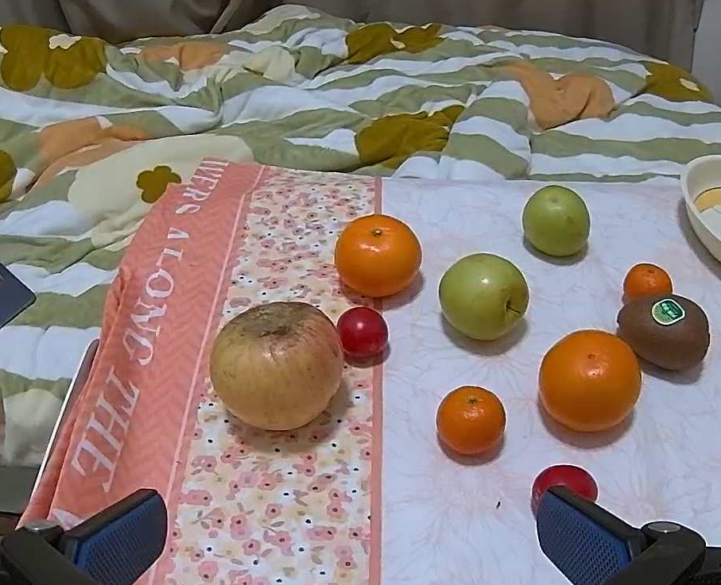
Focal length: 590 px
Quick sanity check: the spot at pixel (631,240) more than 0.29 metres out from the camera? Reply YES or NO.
YES
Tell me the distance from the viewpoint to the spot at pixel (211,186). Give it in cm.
52.9 centimetres
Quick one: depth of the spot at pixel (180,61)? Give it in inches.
43.8 inches
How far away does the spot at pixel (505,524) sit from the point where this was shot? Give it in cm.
28.2 centimetres
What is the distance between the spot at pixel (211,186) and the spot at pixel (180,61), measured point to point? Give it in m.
0.735 metres
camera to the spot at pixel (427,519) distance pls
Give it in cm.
28.8 centimetres
